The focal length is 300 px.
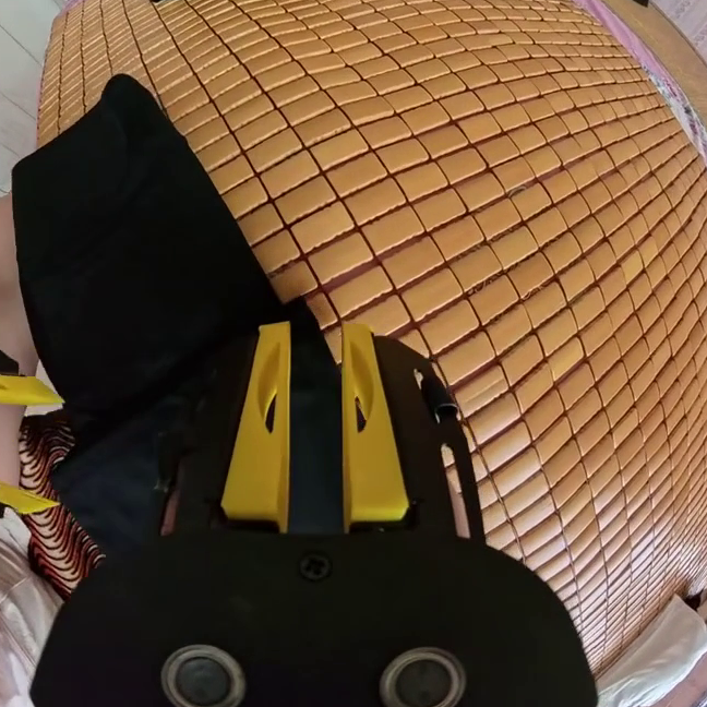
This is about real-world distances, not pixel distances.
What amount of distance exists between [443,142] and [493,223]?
2.92 inches

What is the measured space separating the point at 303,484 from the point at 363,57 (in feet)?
1.151

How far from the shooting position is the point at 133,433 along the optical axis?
17.6 cm

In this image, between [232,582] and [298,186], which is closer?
[232,582]

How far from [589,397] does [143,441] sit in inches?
13.54

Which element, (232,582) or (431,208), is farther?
(431,208)

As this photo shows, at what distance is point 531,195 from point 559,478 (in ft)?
0.741

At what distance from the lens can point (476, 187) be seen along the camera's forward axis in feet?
0.656

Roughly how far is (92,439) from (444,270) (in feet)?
0.938

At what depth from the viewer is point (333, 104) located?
7.39 inches

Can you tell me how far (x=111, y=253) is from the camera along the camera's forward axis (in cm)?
16.5

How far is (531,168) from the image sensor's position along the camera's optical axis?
0.205 metres

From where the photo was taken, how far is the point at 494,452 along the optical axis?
20.4 cm

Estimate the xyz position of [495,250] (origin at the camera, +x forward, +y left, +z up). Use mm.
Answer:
(202, -105, 72)

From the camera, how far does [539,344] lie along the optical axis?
0.208 metres

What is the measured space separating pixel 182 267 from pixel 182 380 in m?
0.074

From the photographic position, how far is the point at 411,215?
0.638 feet

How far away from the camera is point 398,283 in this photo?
0.195 metres

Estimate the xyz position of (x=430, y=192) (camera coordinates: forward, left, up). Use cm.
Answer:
(19.8, -5.8, 11.4)

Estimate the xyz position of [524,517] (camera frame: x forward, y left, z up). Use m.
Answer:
(0.207, -0.138, -0.131)

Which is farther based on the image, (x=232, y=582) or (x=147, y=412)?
(x=147, y=412)
